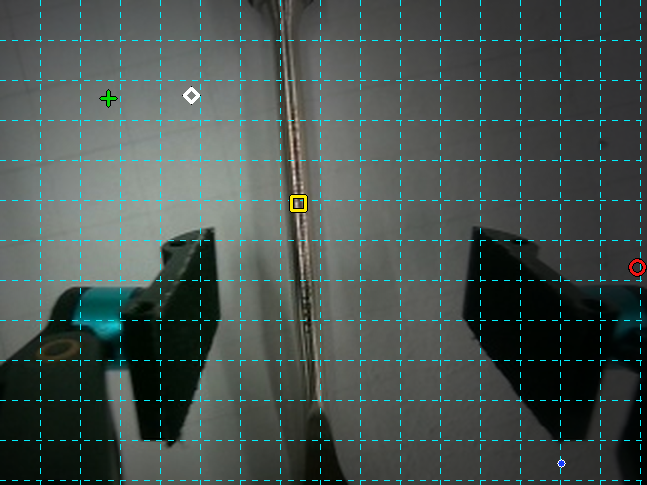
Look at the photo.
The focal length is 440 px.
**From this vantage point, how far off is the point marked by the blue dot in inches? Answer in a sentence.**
The point marked by the blue dot sits about 5.0 in away.

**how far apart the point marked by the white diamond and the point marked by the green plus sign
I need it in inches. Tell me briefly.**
Estimated: 0.9 in.

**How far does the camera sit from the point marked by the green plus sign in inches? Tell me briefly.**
Its depth is about 4.5 in.

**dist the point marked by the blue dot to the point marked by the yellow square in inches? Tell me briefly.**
Approximately 4.1 in.

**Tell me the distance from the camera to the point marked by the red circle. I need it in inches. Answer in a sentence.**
The point marked by the red circle sits about 4.9 in away.

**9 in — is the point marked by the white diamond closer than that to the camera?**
Yes

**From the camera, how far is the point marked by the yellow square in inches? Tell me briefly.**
Approximately 4.7 in.

